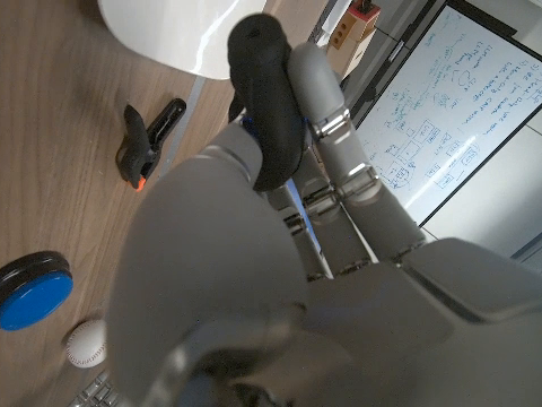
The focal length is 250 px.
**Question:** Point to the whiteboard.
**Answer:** <457, 103>

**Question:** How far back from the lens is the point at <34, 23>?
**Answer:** about 16 cm

